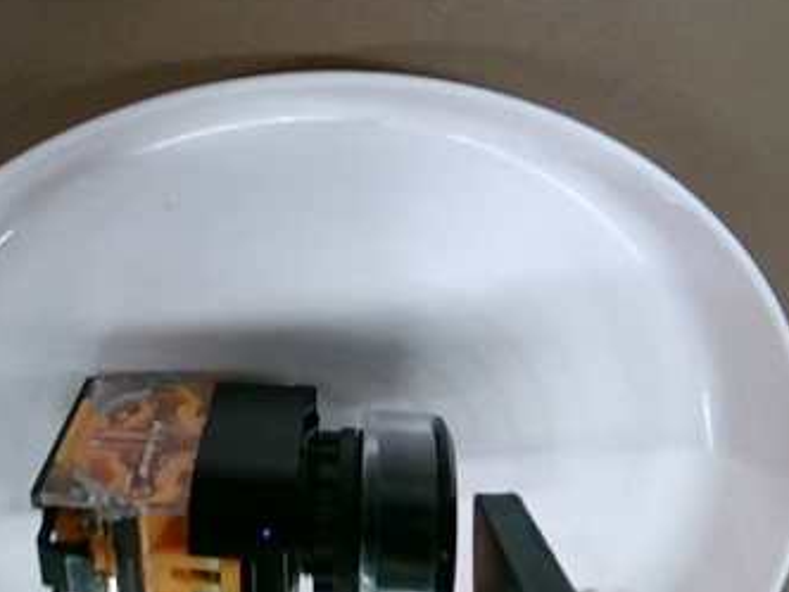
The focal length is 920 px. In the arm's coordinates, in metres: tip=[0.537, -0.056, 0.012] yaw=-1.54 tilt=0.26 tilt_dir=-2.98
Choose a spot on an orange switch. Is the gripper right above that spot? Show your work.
Orange switch: pixel (245, 531)
Spot straight below the gripper: (201, 512)
Offset right in the picture: about 0.007 m
Offset up in the picture: about 0.011 m, after correcting for the viewing angle (in raw pixels, the point is below the landing spot)
Picture right, in the arm's axes = (cos(yaw), sin(yaw)) = (cos(-1.54), sin(-1.54)) = (0.031, -1.000)
Picture up, in the arm's axes = (-sin(yaw), cos(yaw)) = (1.000, 0.031)
Move = offset right * picture right + offset up * picture up = 0.007 * (0.031, -1.000) + 0.011 * (1.000, 0.031) = (0.011, -0.007) m
Target = tip + move = (0.537, -0.056) + (0.011, -0.007) = (0.548, -0.063) m
Length of the move = sqrt(0.011^2 + (-0.007)^2) = 0.013 m
Lined up (within 0.02 m)? 0.013 < 0.02, so yes
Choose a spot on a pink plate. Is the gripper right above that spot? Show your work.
Pink plate: pixel (281, 222)
Spot straight below the gripper: (201, 512)
Offset right in the picture: about 0.016 m
Offset up in the picture: about 0.050 m
Picture right, in the arm's axes = (cos(yaw), sin(yaw)) = (cos(-1.54), sin(-1.54)) = (0.031, -1.000)
Picture up, in the arm's axes = (-sin(yaw), cos(yaw)) = (1.000, 0.031)
Move = offset right * picture right + offset up * picture up = 0.016 * (0.031, -1.000) + 0.050 * (1.000, 0.031) = (0.050, -0.014) m
Target = tip + move = (0.537, -0.056) + (0.050, -0.014) = (0.587, -0.070) m
Length of the move = sqrt(0.050^2 + (-0.014)^2) = 0.052 m
Lined up (within 0.02 m)? 0.052 >= 0.02, so no
